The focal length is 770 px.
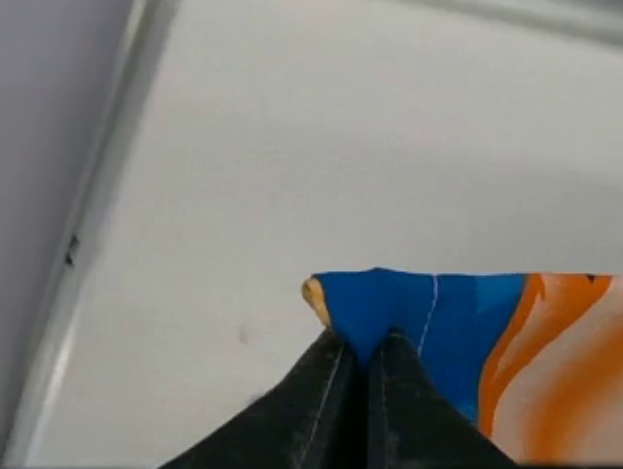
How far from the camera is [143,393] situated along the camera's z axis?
1.536 feet

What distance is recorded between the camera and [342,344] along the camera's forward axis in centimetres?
12.9

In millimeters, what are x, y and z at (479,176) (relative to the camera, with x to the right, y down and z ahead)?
(111, -38, 495)

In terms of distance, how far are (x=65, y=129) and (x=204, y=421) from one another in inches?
7.94

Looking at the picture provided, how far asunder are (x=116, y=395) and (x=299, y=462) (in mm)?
411

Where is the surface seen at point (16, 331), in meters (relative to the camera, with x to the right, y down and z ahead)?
(-0.180, 0.060, 0.489)

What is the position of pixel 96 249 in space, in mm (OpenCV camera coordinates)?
(-135, 10, 502)

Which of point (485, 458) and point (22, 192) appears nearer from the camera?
point (485, 458)

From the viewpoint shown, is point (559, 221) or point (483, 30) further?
point (483, 30)

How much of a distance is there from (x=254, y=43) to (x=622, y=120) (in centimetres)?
25.6

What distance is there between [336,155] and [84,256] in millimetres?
174

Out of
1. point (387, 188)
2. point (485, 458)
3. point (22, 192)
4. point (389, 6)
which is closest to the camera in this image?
point (485, 458)

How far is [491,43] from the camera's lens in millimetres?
523

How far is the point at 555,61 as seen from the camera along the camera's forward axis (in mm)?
516

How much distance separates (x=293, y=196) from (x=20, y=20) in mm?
184

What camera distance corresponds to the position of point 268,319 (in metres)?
0.48

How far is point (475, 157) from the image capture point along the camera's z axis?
0.50 metres

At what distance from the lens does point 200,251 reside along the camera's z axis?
492 millimetres

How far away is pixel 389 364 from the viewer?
11.7 cm

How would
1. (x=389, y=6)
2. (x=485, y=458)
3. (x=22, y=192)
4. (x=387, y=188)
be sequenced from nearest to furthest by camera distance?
(x=485, y=458)
(x=22, y=192)
(x=387, y=188)
(x=389, y=6)

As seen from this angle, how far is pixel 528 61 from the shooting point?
0.52m

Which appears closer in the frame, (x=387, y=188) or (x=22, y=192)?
(x=22, y=192)

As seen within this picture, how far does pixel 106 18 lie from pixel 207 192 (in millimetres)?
134
